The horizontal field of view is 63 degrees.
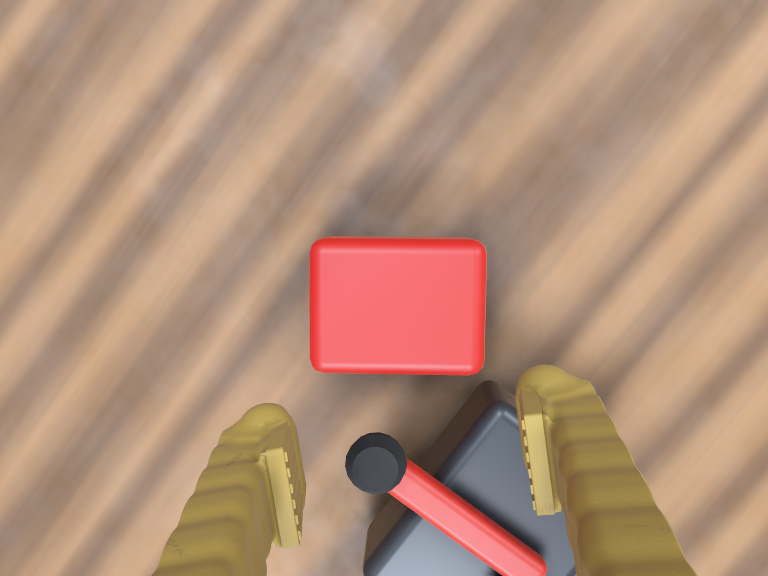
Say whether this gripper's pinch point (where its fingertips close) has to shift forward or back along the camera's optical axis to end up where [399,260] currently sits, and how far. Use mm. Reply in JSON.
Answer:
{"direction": "forward", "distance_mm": 80}

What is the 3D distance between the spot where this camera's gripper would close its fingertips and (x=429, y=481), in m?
0.084

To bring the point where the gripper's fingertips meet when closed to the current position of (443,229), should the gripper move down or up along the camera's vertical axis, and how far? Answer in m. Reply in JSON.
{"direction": "up", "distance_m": 0.089}

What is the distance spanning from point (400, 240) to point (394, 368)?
0.064 meters

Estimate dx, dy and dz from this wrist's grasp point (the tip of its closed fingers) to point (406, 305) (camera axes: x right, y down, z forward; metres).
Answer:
(0.002, -0.047, 0.082)

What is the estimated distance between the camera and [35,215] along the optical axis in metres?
0.362

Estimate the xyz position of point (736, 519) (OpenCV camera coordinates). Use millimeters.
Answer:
(207, 136, 365)

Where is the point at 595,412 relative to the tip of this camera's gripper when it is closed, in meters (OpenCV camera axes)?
(0.055, -0.018, -0.038)

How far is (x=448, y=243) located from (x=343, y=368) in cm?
8.2

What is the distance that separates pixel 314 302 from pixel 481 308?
0.084m

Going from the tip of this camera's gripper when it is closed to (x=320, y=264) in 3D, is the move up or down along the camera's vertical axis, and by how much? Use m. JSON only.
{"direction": "up", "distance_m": 0.068}

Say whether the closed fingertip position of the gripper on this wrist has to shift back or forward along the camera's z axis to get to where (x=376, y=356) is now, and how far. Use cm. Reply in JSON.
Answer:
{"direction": "forward", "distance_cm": 8.6}

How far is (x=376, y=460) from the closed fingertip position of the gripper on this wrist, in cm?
7.2

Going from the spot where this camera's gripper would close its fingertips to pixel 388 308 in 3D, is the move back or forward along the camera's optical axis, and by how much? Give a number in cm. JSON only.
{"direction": "forward", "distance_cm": 8.3}

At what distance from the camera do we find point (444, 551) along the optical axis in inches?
12.37

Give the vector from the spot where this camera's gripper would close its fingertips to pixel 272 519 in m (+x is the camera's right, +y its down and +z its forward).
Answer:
(-0.044, 0.015, -0.034)

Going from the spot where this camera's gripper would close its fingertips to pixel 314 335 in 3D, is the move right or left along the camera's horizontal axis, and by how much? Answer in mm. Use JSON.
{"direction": "left", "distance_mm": 44}

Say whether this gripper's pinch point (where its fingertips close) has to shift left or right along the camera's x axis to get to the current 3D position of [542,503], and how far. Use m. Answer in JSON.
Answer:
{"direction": "right", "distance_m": 0.039}

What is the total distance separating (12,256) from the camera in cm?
36.5

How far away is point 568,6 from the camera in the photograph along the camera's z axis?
0.339 m
